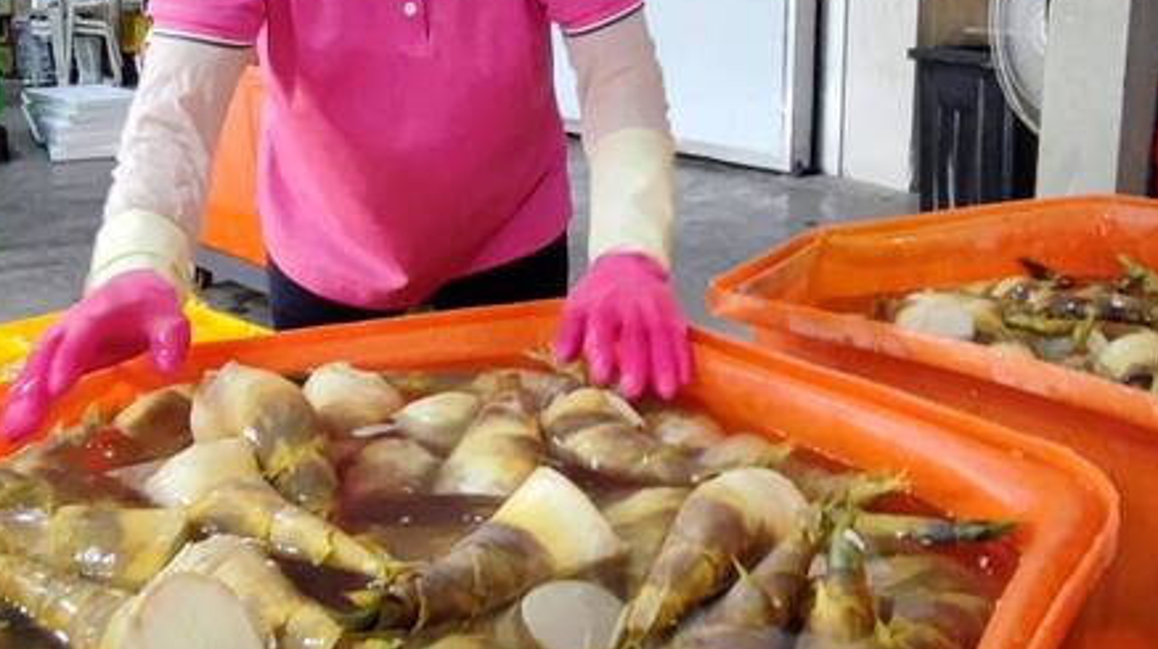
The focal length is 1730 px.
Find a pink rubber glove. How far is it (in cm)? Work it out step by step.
Location: (99, 345)
Endpoints: (1, 411), (176, 290)
Apparent size = sqrt((176 - 1)**2 + (411 - 290)**2) = 213 px
Real size ~ 17.3 cm
Depth = focal length * real size / apparent size = 1730 * 17.3 / 213 = 140.5 cm
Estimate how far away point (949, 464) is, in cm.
126.1
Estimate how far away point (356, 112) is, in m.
1.859
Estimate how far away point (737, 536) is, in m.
1.206
